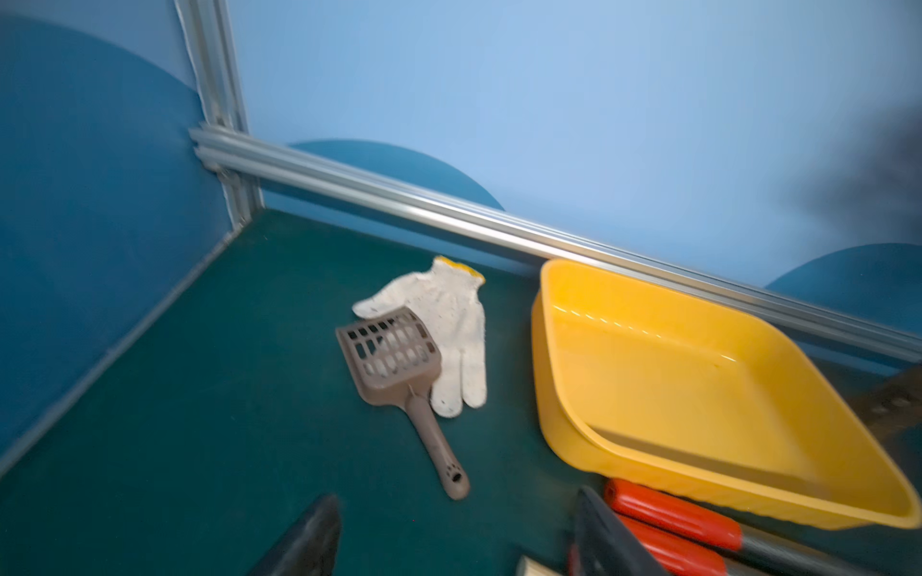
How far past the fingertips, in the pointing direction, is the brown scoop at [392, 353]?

Counting only the direction the gripper points, the brown scoop at [392, 353] is ahead of the jaw tips by 0.194 metres.

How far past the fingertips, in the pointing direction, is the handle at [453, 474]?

Counting only the direction the gripper points, the handle at [453, 474] is ahead of the jaw tips by 0.114 metres.

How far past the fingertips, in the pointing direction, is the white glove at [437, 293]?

Counting only the direction the gripper points, the white glove at [437, 293] is ahead of the jaw tips by 0.301 metres.

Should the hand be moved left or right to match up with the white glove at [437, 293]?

To grasp the white glove at [437, 293], the jaws have to slide left.

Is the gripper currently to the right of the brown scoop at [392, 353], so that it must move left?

Yes

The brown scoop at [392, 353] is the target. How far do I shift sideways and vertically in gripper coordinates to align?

Aligning the claw with the brown scoop at [392, 353] in the gripper's own frame takes 0.059 metres left and 0.081 metres down.

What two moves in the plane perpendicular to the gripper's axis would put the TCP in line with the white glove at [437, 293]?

The in-plane displacement from the gripper axis to the white glove at [437, 293] amounts to 0.022 metres left and 0.070 metres down.

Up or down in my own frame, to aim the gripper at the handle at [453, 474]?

For pointing at the handle at [453, 474], the required vertical shift in the tool frame is down.

